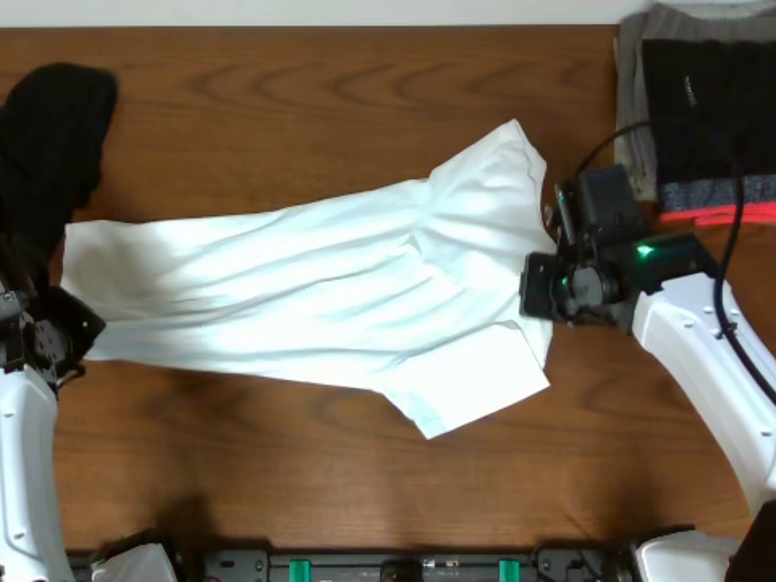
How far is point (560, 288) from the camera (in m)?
0.714
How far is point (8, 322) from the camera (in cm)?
55.2
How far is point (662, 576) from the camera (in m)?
0.641
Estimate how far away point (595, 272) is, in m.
0.581
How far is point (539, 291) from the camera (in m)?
0.739
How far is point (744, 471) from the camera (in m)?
0.471
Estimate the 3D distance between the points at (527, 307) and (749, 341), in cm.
25.5
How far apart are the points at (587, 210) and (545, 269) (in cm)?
11.1
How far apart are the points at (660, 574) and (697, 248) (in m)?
0.291
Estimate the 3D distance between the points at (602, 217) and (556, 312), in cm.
14.2
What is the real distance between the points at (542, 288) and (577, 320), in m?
0.049
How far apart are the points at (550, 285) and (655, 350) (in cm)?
19.1
